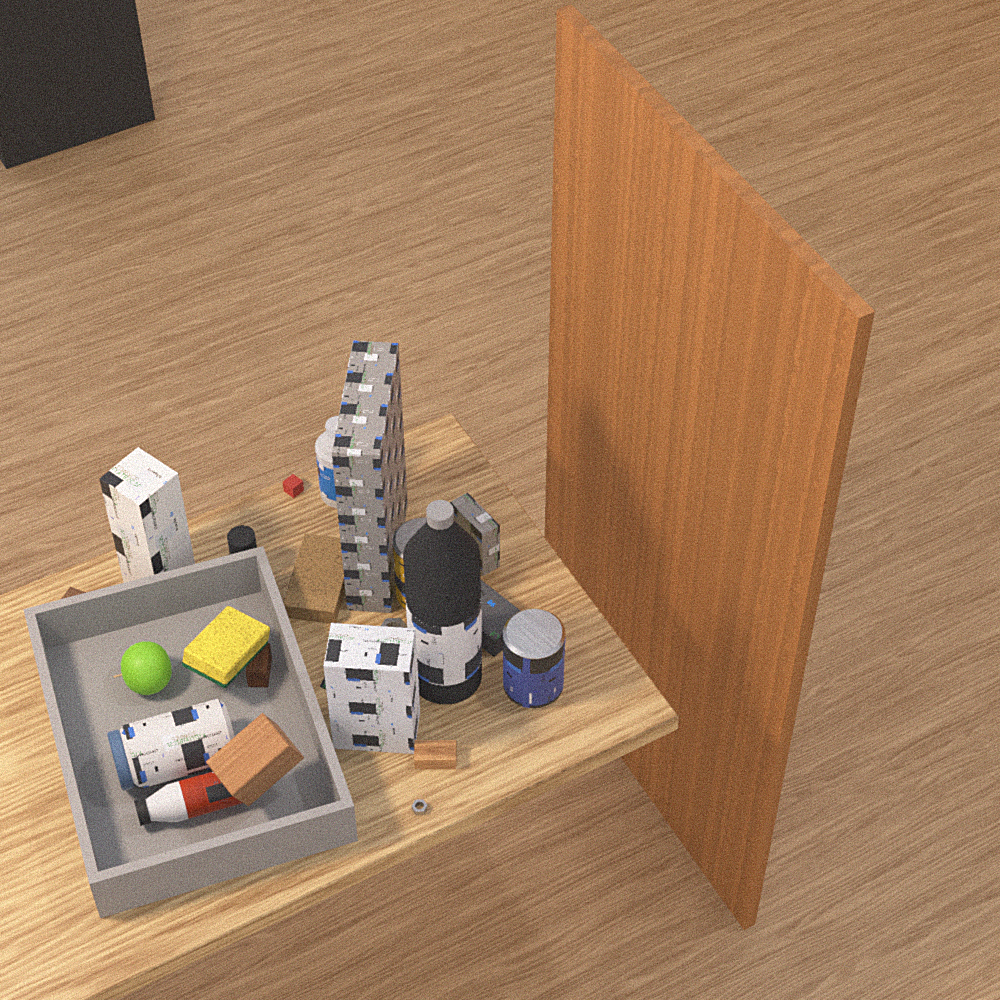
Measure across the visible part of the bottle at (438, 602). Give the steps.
Physical span ≈ 8.5 cm
Endpoints: (406, 604), (480, 600)
Span in the image = √((480 - 406)² + (604 - 600)²) = 74 px
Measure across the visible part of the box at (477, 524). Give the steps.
Physical span ≈ 10.3 cm
Endpoints: (463, 495), (498, 566)
Span in the image = √((498 - 463)² + (566 - 495)²) = 79 px
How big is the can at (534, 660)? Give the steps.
Physical span ≈ 12.5 cm
Endpoints: (534, 609), (534, 708)
Span in the image = 708 - 609 = 99 px
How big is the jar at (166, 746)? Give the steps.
Physical span ≈ 13.9 cm
Endpoints: (114, 761), (232, 728)
Span in the image = √((232 - 114)² + (761 - 728)²) = 123 px
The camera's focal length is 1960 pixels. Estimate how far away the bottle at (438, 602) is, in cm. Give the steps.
Distance = focal length × physical span / span in the image = 1960 × 8.5 / 74 = 225.1 cm
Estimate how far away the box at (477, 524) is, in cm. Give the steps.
Distance = focal length × physical span / span in the image = 1960 × 10.3 / 79 = 255.5 cm
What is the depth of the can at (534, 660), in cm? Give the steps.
Distance = focal length × physical span / span in the image = 1960 × 12.5 / 99 = 247.5 cm
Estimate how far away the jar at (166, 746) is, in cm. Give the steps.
Distance = focal length × physical span / span in the image = 1960 × 13.9 / 123 = 221.5 cm
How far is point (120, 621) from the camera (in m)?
2.440
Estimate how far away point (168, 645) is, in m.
2.435
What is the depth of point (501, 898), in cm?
294.4
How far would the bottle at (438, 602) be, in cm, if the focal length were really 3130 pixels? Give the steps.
Distance = focal length × physical span / span in the image = 3130 × 8.5 / 74 = 359.5 cm
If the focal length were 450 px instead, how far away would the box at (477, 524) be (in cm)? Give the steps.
Distance = focal length × physical span / span in the image = 450 × 10.3 / 79 = 58.7 cm
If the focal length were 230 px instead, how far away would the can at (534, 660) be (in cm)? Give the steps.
Distance = focal length × physical span / span in the image = 230 × 12.5 / 99 = 29.0 cm
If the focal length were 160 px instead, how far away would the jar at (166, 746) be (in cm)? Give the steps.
Distance = focal length × physical span / span in the image = 160 × 13.9 / 123 = 18.1 cm
